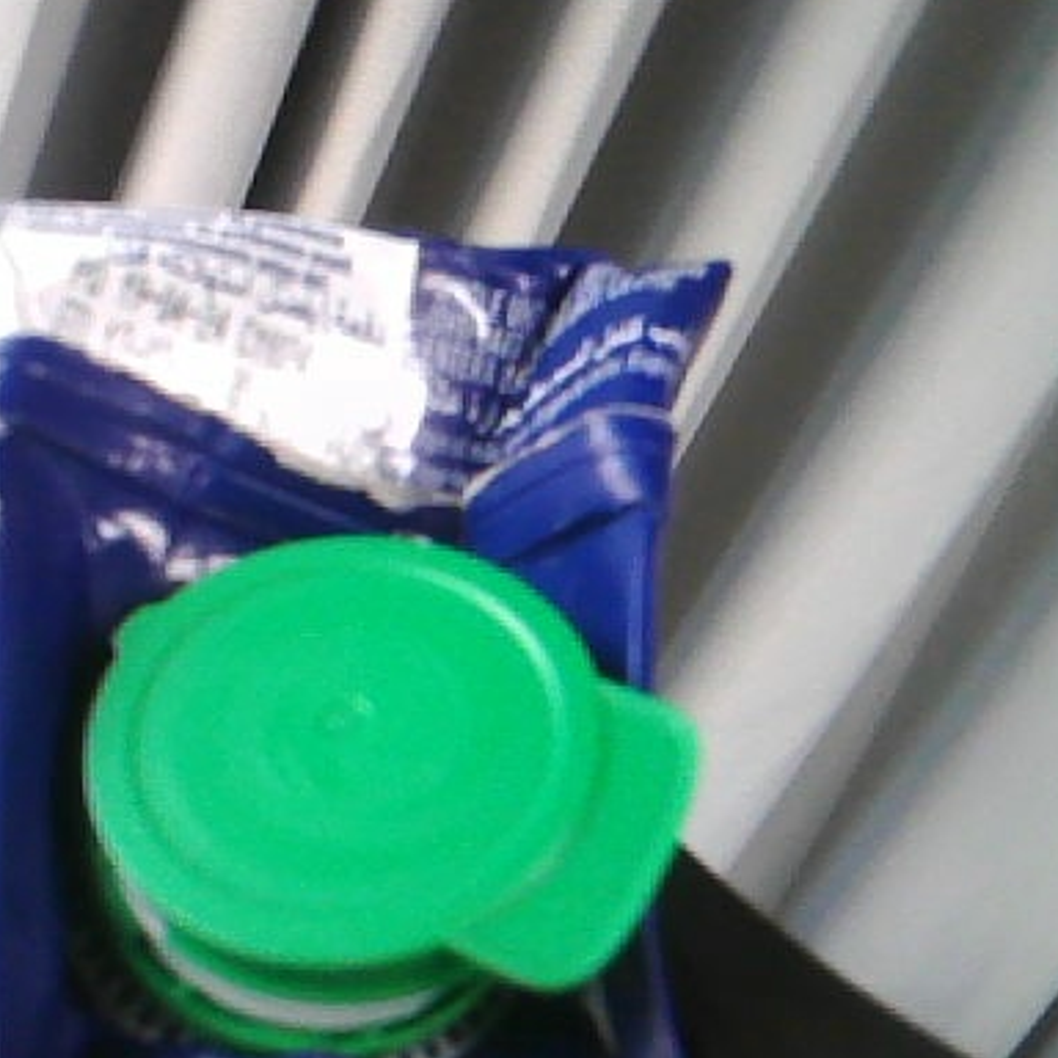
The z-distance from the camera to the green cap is 7.4 cm.
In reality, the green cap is 3.3 cm wide.
